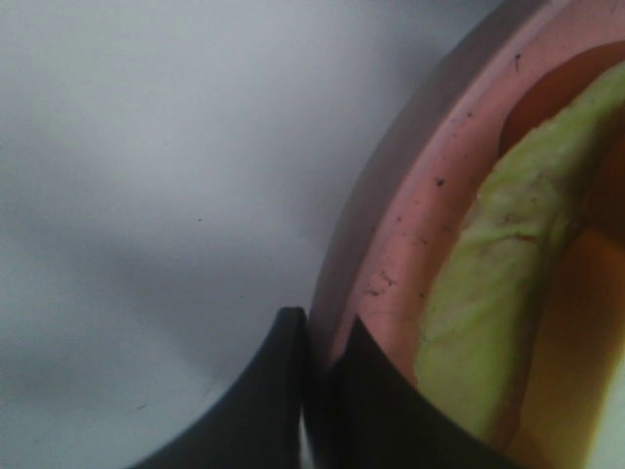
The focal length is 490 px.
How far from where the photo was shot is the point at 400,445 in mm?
64

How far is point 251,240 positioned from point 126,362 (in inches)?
3.21

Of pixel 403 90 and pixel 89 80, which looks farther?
pixel 403 90

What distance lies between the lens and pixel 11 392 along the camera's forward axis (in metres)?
0.215

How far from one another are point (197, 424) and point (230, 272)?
169 millimetres

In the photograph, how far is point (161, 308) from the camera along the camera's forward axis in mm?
230

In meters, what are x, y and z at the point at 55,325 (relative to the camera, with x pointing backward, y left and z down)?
(-0.212, 0.111, 0.048)

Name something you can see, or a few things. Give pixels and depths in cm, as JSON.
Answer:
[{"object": "green filling", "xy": [488, 275], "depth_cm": 11.5}]

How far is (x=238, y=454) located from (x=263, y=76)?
0.576 feet

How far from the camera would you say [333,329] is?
0.307 feet

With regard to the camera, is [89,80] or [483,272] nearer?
[483,272]

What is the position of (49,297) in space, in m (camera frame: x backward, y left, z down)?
(-0.207, 0.111, 0.035)

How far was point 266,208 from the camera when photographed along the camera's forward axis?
234mm

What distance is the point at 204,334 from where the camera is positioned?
9.64 inches

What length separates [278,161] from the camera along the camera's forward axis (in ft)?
0.749

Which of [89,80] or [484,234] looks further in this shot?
[89,80]

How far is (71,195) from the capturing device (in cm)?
19.6

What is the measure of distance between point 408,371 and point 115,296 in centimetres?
14.9
